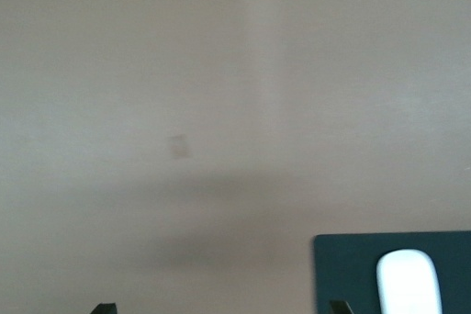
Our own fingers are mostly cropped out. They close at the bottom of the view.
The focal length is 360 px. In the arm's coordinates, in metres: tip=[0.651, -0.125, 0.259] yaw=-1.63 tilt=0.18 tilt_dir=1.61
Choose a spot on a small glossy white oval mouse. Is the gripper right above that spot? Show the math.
Small glossy white oval mouse: at (406, 271)
Going straight down, the gripper lands at: (278, 201)
Error right in the image: about 0.147 m
Error up in the image: about -0.077 m
Image right, in the arm's axes = (cos(yaw), sin(yaw)) = (cos(-1.63), sin(-1.63)) = (-0.059, -0.998)
Image up, in the arm's axes = (-sin(yaw), cos(yaw)) = (0.998, -0.059)
Move = error right * image right + error up * image up = 0.147 * (-0.059, -0.998) + (-0.077) * (0.998, -0.059) = (-0.086, -0.142) m
New position = tip + move = (0.651, -0.125) + (-0.086, -0.142) = (0.565, -0.267) m
Length of the move = sqrt((-0.086)^2 + (-0.142)^2) = 0.166 m
Lined up (within 0.02 m)? 0.166 >= 0.02, so no
